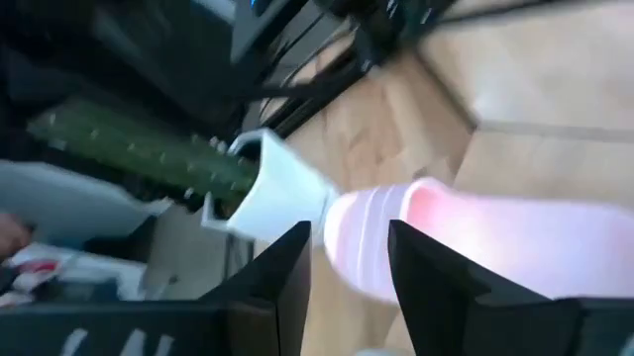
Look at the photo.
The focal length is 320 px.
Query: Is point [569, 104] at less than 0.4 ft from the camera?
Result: No.
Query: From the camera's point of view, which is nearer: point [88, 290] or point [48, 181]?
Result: Point [88, 290].
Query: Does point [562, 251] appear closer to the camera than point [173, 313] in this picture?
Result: No.
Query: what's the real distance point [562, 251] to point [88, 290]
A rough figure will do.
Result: ~10 ft.
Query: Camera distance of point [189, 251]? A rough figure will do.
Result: ~9 ft.
